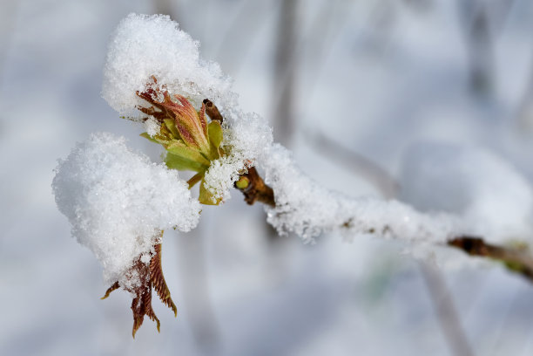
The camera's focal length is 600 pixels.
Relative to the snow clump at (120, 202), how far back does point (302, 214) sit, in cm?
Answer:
3.2 centimetres
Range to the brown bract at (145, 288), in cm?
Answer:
15.8 centimetres
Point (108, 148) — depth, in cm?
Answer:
16.2 centimetres
